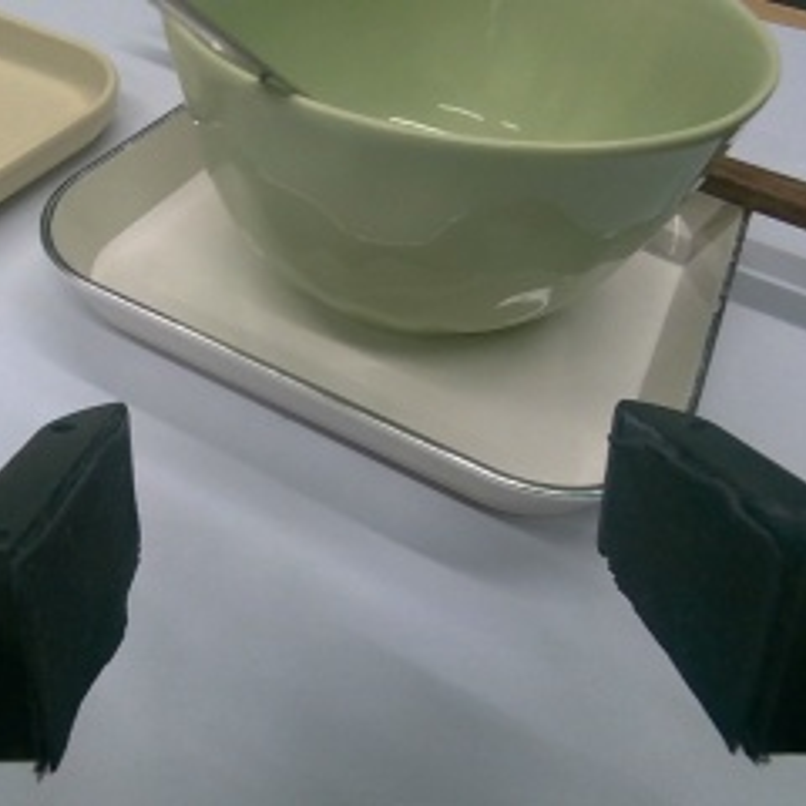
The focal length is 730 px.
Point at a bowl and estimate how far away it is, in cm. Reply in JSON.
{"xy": [444, 159], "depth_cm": 11.1}
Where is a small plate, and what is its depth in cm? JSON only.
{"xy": [478, 411], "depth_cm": 16.3}
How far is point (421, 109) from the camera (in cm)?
20.7
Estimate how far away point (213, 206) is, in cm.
20.7
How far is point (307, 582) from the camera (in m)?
0.136
